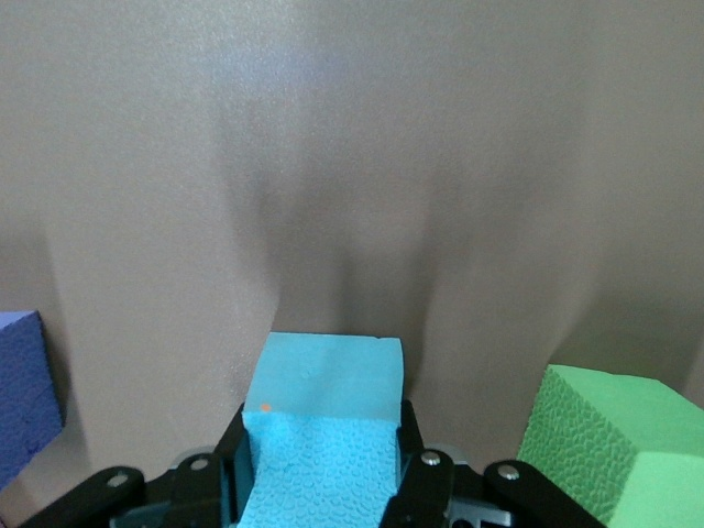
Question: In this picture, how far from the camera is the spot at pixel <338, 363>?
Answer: I'd say 166 mm.

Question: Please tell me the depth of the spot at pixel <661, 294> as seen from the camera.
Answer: 196 mm, roughly.

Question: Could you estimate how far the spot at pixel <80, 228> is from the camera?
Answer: Depth: 175 mm.

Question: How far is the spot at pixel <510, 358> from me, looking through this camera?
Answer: That's 201 mm.

